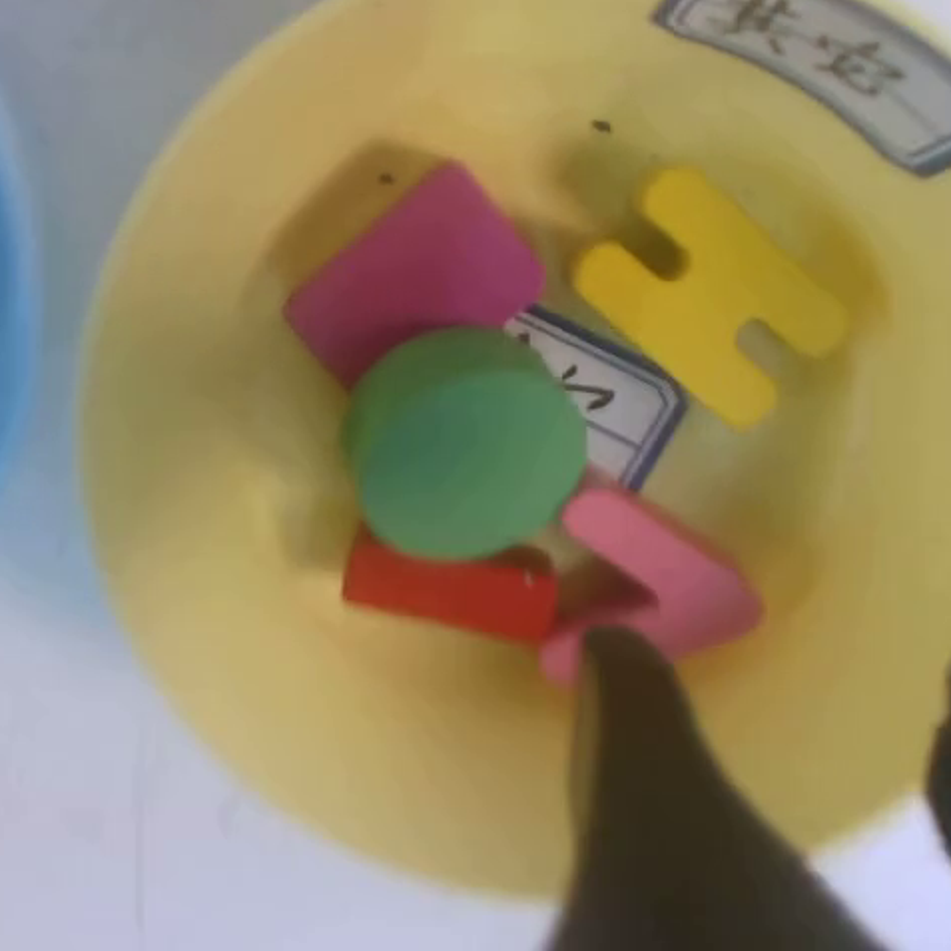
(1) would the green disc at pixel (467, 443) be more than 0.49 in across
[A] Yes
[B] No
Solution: A
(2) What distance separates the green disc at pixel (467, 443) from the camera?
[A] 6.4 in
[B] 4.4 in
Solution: A
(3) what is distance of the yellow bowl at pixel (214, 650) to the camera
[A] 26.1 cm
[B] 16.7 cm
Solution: B
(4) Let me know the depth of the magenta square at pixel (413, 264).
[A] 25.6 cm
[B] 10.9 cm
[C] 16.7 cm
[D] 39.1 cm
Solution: C
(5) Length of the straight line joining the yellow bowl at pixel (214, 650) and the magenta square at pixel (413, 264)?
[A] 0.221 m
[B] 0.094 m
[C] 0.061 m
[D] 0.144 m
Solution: C
